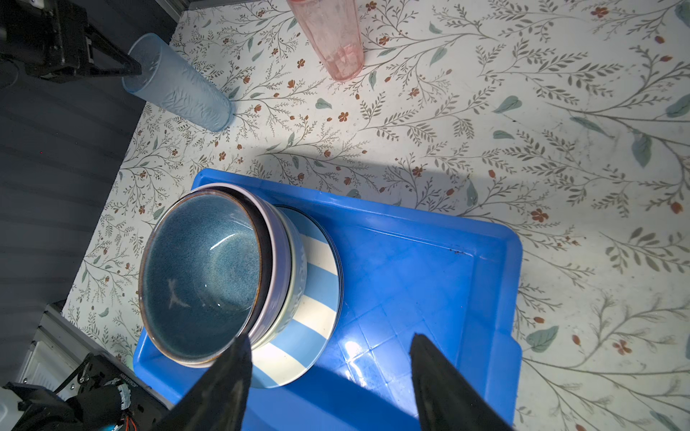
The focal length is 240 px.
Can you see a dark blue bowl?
yes
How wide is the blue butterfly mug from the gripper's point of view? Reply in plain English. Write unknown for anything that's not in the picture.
unknown
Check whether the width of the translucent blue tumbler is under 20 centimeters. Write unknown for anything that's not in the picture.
yes
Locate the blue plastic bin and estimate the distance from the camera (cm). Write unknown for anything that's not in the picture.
429,268, 28.5 centimeters
